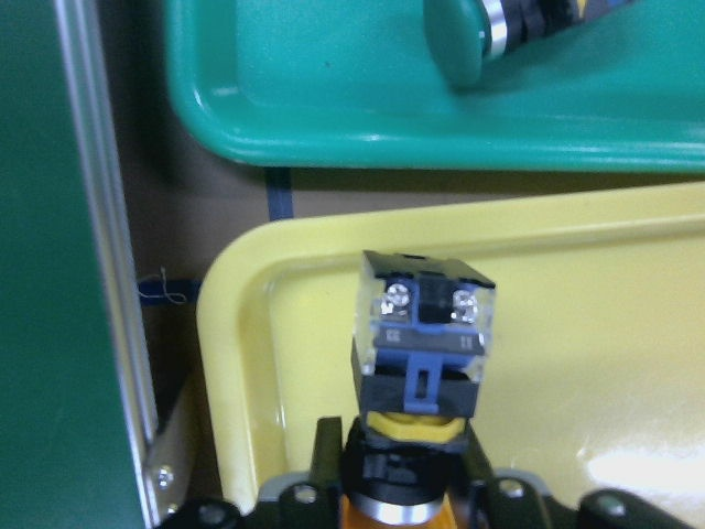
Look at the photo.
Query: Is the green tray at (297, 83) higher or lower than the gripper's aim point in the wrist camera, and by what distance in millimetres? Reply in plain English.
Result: The up/down move of the end effector in its own frame that lines it up with the green tray at (297, 83) is 123 mm up.
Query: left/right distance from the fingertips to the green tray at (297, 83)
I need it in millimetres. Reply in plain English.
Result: Compared with the fingertips, the green tray at (297, 83) sits off to the side by 34 mm left.
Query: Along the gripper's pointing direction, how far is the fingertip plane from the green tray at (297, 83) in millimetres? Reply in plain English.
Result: Measured along the approach axis, the fingertips are short of the green tray at (297, 83) by 51 mm.
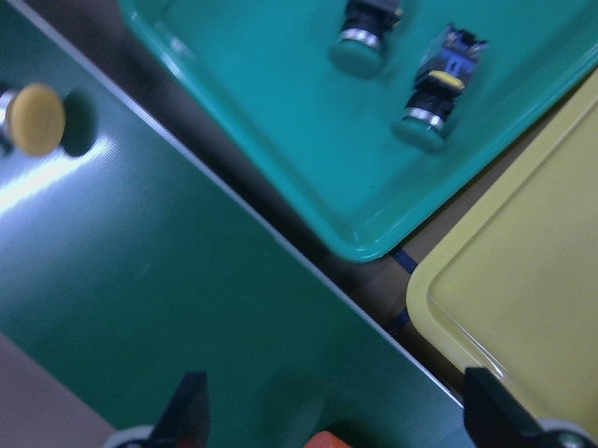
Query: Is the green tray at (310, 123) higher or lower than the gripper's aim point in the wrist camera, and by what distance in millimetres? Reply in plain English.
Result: The up/down move of the end effector in its own frame that lines it up with the green tray at (310, 123) is 112 mm up.
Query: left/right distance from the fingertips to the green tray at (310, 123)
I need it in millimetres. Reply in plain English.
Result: Compared with the fingertips, the green tray at (310, 123) sits off to the side by 5 mm left.
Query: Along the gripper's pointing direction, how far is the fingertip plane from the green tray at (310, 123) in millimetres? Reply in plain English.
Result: Measured along the approach axis, the fingertips are short of the green tray at (310, 123) by 167 mm.
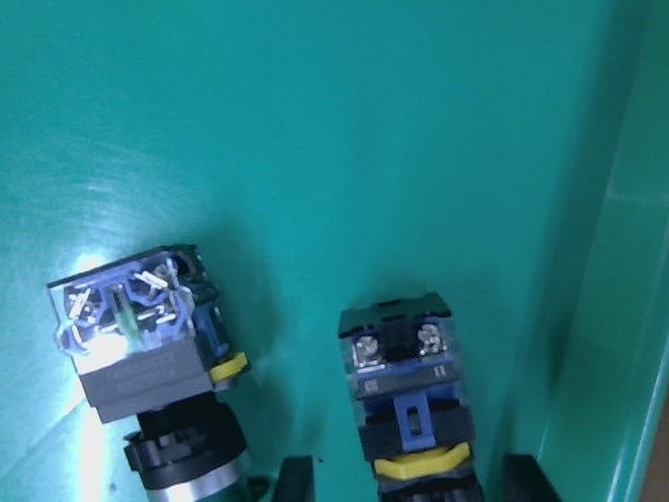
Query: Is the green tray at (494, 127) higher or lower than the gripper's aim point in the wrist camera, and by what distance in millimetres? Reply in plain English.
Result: The up/down move of the end effector in its own frame that lines it up with the green tray at (494, 127) is 96 mm up.
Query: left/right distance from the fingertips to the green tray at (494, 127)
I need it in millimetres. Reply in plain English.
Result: Compared with the fingertips, the green tray at (494, 127) sits off to the side by 27 mm right.
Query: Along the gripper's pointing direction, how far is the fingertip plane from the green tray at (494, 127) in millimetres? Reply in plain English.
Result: Measured along the approach axis, the fingertips are short of the green tray at (494, 127) by 32 mm.
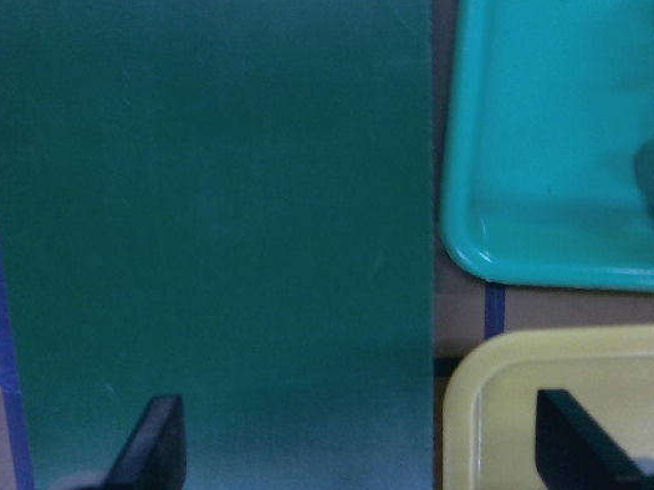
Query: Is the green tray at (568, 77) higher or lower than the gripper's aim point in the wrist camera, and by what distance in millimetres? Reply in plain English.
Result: The up/down move of the end effector in its own frame that lines it up with the green tray at (568, 77) is 99 mm up.
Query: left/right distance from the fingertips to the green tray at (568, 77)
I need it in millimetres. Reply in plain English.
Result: Compared with the fingertips, the green tray at (568, 77) sits off to the side by 102 mm right.
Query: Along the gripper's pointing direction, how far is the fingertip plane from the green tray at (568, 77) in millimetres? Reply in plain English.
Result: Measured along the approach axis, the fingertips are short of the green tray at (568, 77) by 109 mm.
